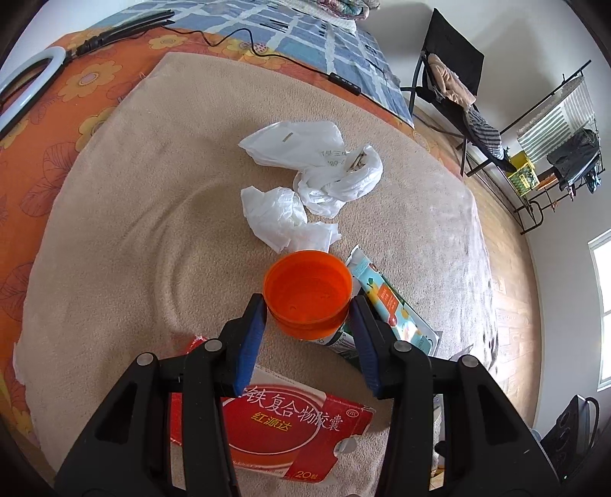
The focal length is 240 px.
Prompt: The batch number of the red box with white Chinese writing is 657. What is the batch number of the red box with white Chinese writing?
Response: Batch number 657

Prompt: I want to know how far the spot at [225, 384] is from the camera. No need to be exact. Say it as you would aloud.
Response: Six centimetres

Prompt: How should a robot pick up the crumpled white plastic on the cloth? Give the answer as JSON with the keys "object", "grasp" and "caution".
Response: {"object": "crumpled white plastic", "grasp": "pinch a raised, bunched-up part from above", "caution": "avoid pinching the cloth underneath along with it"}

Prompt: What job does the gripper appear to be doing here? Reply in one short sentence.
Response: It seems to be picking up or moving an item while tidying litter and packaging on a cloth.

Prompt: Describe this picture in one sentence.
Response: A black and blue two-fingered gripper holds a round orange plastic piece above a beige cloth scattered with crumpled white plastic and packaging, with a chair and a rack in the room behind.

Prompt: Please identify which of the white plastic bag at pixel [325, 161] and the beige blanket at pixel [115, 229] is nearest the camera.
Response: The beige blanket

